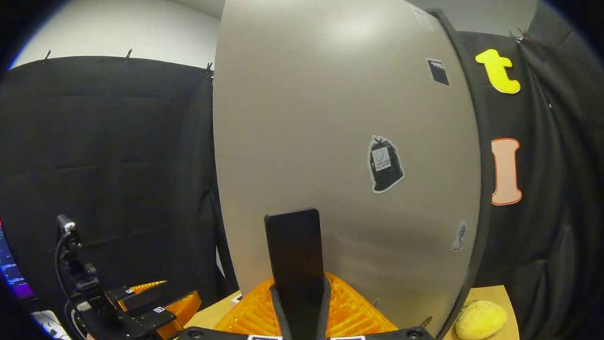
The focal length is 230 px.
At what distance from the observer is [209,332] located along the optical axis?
0.058 metres

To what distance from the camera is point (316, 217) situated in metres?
0.122

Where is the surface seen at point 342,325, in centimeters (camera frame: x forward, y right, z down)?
(7.5, 1.9, 8.1)

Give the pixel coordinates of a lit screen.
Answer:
(5, 258)

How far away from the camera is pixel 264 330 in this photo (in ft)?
0.233

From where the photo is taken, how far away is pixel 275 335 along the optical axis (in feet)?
0.220

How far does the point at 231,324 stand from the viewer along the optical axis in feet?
0.244

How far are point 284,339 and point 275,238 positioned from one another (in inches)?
2.45

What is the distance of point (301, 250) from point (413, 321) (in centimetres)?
12.7

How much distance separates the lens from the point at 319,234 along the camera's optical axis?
0.400 feet

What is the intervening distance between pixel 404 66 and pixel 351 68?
3.7cm

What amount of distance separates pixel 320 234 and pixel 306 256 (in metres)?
0.017

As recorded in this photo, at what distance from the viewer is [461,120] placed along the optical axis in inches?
4.46

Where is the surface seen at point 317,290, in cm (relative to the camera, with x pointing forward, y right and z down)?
(11.5, 1.0, 8.4)

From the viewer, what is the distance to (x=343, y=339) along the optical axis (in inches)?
2.32
